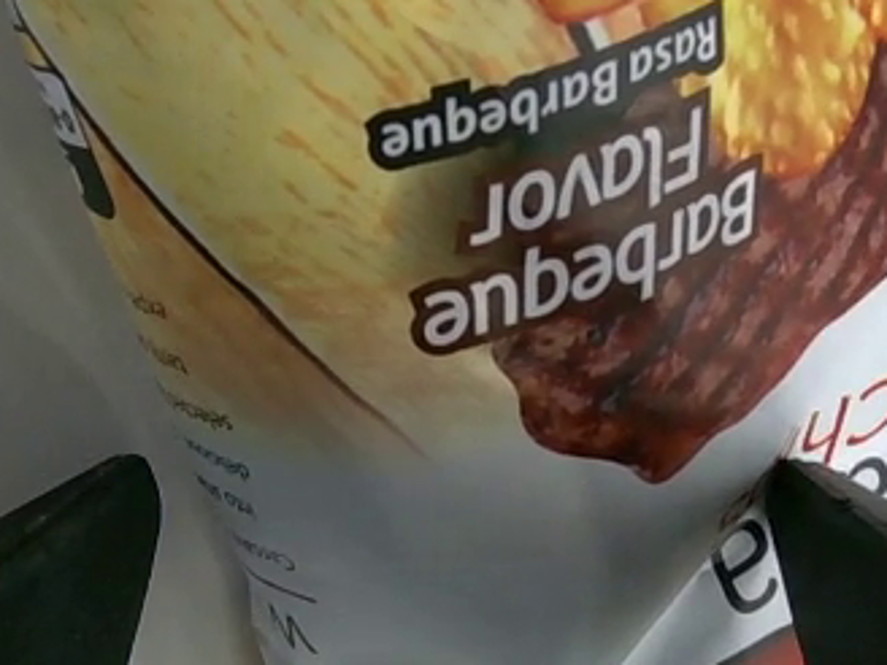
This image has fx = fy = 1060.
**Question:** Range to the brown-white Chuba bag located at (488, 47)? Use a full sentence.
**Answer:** From the lens, the brown-white Chuba bag located at (488, 47) is about 9 cm away.

